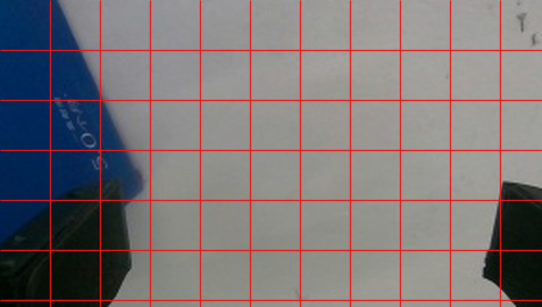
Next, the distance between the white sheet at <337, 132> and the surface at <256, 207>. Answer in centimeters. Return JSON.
{"result_cm": 5.5}

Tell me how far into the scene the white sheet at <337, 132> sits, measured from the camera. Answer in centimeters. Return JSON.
{"result_cm": 19.4}

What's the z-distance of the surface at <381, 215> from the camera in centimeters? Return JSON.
{"result_cm": 20.4}

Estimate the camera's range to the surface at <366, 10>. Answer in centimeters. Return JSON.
{"result_cm": 18.0}

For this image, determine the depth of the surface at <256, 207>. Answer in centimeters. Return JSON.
{"result_cm": 20.6}

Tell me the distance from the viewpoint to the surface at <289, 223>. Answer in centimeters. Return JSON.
{"result_cm": 20.8}

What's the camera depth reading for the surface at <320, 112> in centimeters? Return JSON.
{"result_cm": 19.2}

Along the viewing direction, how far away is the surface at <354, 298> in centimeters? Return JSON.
{"result_cm": 21.7}

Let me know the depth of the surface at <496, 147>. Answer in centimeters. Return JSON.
{"result_cm": 19.3}

